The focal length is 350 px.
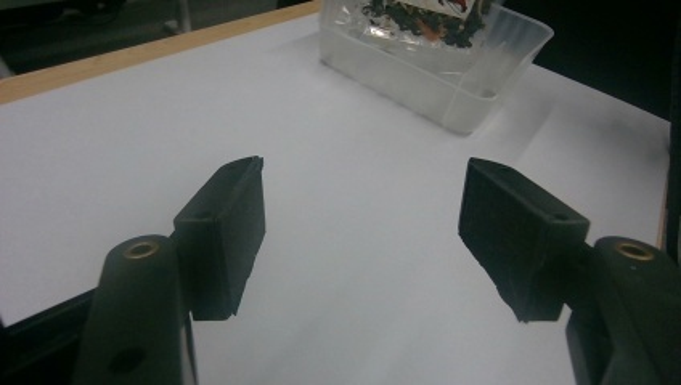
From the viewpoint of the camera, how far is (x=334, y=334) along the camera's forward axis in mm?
209

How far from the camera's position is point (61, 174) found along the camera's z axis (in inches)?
10.19

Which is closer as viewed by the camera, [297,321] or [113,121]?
[297,321]

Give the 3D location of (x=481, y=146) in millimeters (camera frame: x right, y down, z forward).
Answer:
(149, -49, 369)

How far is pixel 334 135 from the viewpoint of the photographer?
0.34 meters

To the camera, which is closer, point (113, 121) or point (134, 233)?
point (134, 233)

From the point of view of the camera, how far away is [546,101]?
0.47 meters

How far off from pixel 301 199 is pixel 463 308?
142 millimetres

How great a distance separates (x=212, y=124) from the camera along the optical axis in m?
0.33

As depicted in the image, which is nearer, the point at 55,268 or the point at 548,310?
the point at 548,310

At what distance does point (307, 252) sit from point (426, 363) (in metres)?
0.10

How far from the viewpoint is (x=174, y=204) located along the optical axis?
0.26m

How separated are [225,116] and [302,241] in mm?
161

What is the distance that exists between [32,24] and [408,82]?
2037 mm

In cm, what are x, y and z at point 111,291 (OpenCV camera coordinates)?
(-4.0, 1.7, 6.0)

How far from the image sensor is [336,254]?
248 millimetres

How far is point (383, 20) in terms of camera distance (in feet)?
1.37
